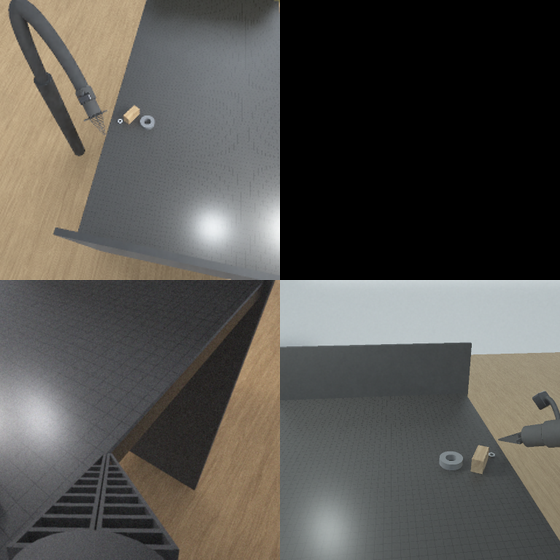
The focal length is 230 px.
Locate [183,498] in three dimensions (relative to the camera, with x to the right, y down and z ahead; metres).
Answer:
(0.187, 0.338, 1.022)

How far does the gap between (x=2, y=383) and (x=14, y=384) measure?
1.6 cm

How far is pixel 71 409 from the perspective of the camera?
0.217 m

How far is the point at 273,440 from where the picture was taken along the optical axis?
1.209 metres

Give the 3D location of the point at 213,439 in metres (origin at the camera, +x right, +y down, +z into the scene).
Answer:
(0.227, 0.059, 0.748)

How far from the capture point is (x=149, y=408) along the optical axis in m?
0.217

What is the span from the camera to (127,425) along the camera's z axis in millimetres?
203

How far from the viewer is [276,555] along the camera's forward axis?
0.889 metres

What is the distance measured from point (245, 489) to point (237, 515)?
0.124 m

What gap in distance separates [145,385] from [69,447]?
9.9 cm

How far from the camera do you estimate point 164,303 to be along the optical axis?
359 mm

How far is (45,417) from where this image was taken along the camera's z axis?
8.30 inches

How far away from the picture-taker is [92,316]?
1.127 feet

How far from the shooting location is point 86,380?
24.4cm

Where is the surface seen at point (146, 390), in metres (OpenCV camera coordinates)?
(0.006, -0.030, 0.232)
